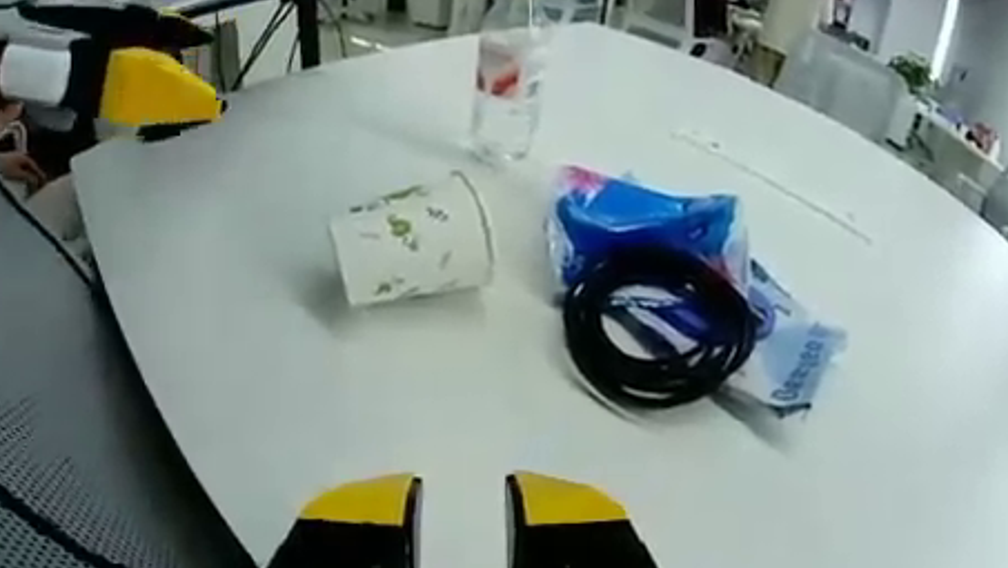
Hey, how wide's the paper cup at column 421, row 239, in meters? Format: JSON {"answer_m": 0.081}
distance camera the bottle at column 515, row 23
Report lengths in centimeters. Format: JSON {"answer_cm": 33.3}
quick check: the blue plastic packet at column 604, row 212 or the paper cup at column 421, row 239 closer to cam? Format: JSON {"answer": "paper cup"}
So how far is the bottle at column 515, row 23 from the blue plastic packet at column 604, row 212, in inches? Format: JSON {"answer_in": 6.6}
